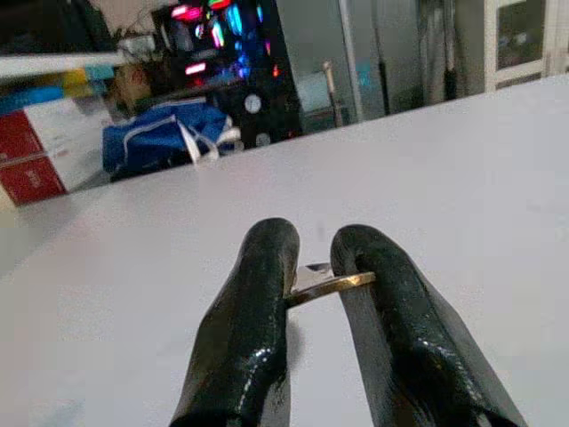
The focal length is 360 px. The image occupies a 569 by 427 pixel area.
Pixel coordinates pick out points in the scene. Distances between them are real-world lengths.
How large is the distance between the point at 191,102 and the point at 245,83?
20.0 cm

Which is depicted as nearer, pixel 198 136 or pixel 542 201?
pixel 542 201

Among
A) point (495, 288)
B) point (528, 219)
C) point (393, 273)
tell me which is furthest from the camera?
point (528, 219)

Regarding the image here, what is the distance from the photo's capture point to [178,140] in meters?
0.819

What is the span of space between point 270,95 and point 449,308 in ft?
3.376

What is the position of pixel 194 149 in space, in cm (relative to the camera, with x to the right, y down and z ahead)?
(-20.4, -13.6, 80.7)

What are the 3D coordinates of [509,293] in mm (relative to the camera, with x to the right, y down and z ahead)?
(145, 53, 232)

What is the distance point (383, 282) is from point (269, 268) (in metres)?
0.023

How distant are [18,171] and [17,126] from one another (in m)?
0.103

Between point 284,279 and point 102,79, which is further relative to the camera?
point 102,79

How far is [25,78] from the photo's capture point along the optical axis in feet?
2.797

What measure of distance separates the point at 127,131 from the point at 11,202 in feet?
1.098

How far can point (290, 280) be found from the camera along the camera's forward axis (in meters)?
0.079

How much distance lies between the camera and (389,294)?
0.067 m

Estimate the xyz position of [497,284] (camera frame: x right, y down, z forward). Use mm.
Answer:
(142, 49, 242)

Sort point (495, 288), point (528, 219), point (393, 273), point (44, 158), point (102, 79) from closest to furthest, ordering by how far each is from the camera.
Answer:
point (393, 273)
point (495, 288)
point (528, 219)
point (44, 158)
point (102, 79)

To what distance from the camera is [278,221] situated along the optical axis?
0.313 feet

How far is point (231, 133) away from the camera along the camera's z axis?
0.876 meters

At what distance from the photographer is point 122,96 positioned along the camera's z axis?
114.2 cm

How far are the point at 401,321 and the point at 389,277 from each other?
11 millimetres

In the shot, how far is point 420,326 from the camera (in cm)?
6.1

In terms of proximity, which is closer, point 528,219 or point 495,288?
point 495,288

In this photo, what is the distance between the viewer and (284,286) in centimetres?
7.1
